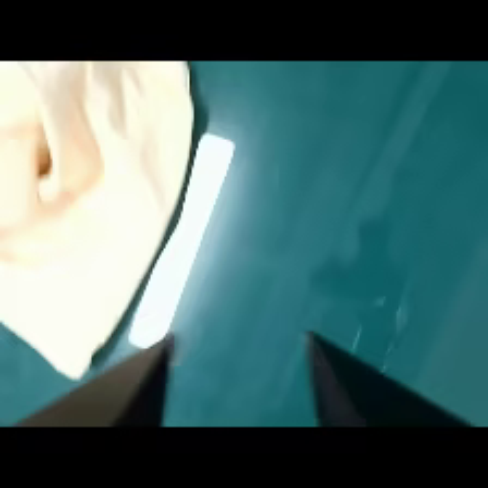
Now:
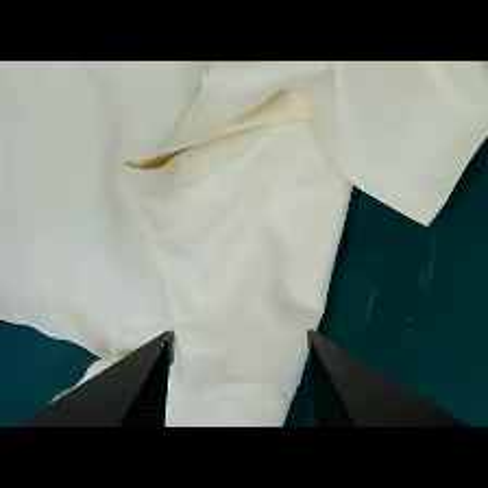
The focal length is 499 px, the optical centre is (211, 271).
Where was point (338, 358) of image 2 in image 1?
on the gripper
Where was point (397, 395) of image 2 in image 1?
on the gripper
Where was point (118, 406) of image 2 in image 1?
on the gripper
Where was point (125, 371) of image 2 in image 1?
on the gripper
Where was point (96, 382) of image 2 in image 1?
on the gripper
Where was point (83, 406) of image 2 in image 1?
on the gripper
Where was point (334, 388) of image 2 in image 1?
on the gripper
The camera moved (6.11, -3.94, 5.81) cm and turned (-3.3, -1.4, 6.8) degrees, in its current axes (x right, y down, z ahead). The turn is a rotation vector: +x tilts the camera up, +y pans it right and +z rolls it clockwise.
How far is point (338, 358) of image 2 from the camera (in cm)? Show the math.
In image 1: it moves with the camera, so can't triangulate
Depth by eye ≈ 14.0 cm
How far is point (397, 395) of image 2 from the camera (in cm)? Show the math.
In image 1: it moves with the camera, so can't triangulate
Depth by eye ≈ 11.6 cm
